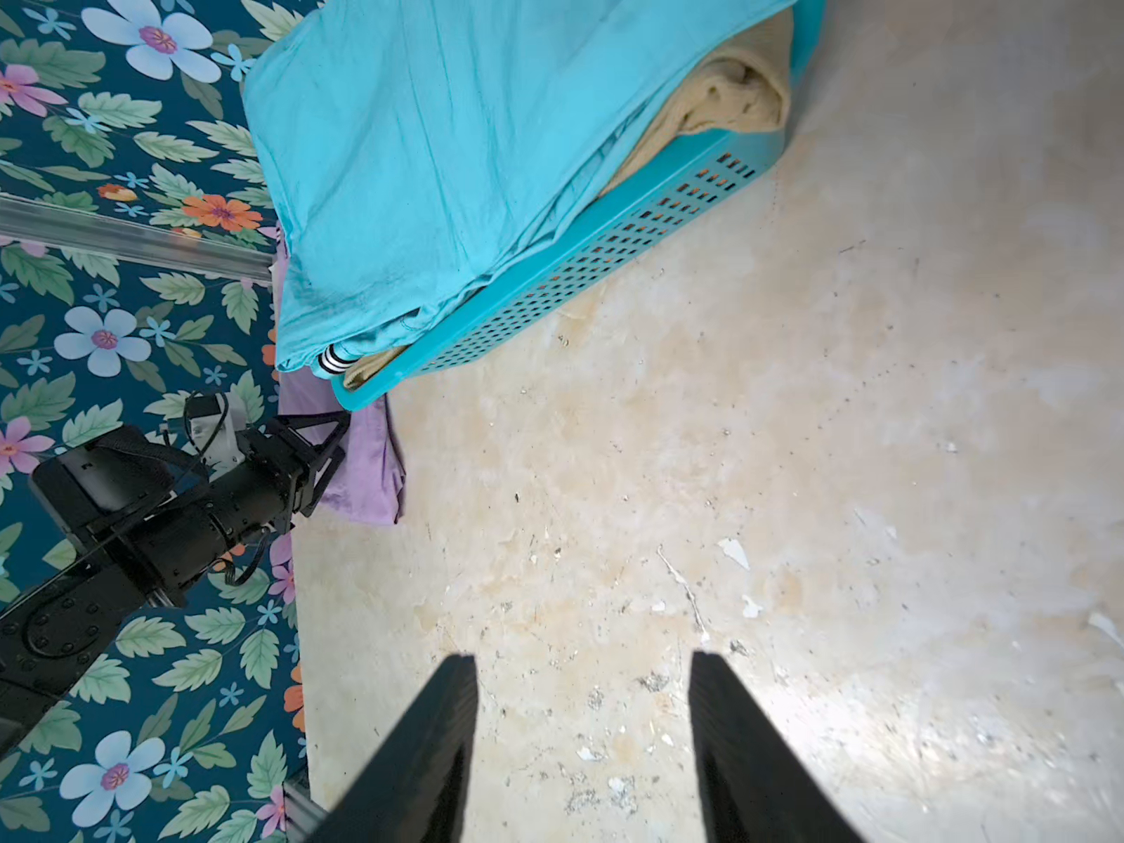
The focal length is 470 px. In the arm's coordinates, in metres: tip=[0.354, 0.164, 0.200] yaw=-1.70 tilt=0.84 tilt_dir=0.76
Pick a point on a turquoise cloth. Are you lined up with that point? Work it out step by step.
Turquoise cloth: pixel (447, 121)
Spot straight below the gripper: (804, 533)
Gap right in the image ~ -0.131 m
Gap up in the image ~ 0.191 m
Image right, in the arm's axes = (cos(yaw), sin(yaw)) = (cos(-1.70), sin(-1.70)) = (-0.129, -0.992)
Image up, in the arm's axes = (-sin(yaw), cos(yaw)) = (0.992, -0.129)
Move = gap right * image right + gap up * image up = -0.131 * (-0.129, -0.992) + 0.191 * (0.992, -0.129) = (0.206, 0.105) m
Goal = tip + move = (0.354, 0.164) + (0.206, 0.105) = (0.560, 0.269) m
Length of the move = sqrt(0.206**2 + 0.105**2) = 0.231 m
Lined up (within 0.02 m)? 0.231 >= 0.02, so no
